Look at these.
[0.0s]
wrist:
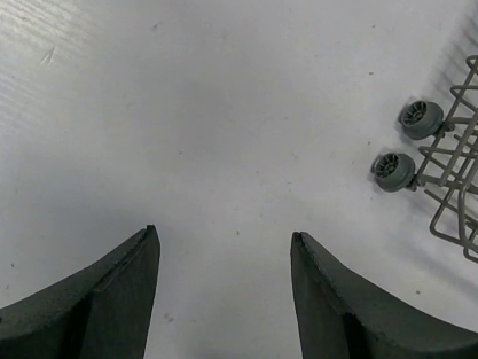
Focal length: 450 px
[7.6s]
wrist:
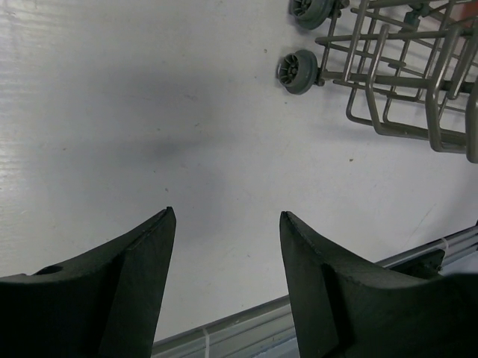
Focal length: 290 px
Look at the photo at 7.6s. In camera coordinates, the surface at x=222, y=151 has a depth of 0.255m.
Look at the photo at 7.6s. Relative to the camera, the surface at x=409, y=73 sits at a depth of 0.338m.
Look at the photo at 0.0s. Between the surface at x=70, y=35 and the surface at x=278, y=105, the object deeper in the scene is the surface at x=278, y=105.
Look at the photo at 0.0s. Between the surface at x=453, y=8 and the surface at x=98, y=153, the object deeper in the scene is the surface at x=453, y=8.
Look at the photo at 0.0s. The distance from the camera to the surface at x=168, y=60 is 0.308m.
